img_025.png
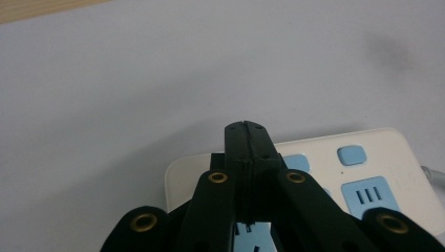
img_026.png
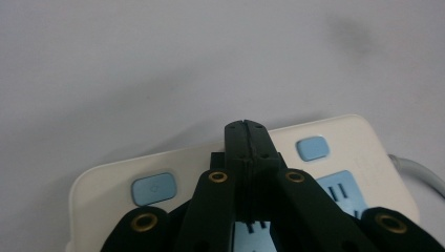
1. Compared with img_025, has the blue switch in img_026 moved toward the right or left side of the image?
left
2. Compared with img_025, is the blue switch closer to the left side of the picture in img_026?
yes
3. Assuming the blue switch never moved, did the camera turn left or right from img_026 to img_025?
left
